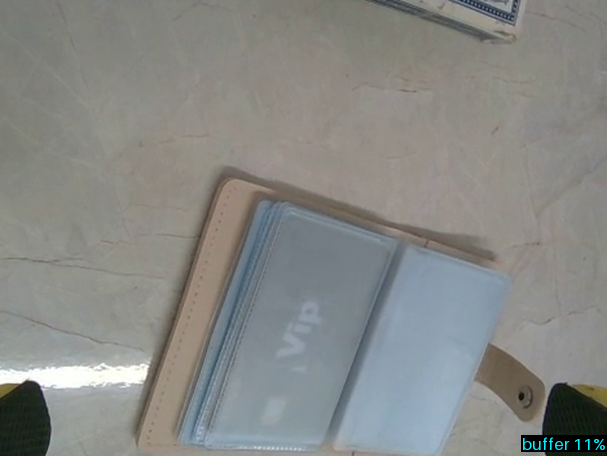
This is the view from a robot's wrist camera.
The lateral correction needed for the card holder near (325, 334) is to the right.
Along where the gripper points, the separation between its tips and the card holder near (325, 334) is 0.09 metres.
